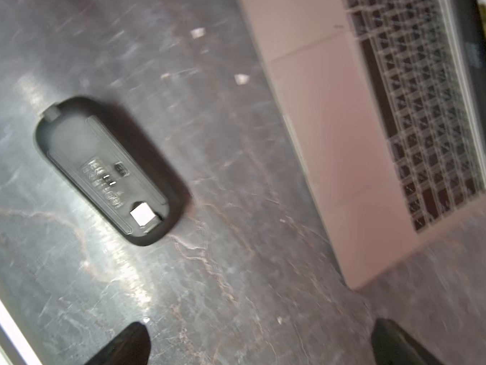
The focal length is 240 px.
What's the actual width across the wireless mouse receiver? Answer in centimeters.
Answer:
Maybe 5.2cm.
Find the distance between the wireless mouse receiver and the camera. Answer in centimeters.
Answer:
Depth: 17.3cm.
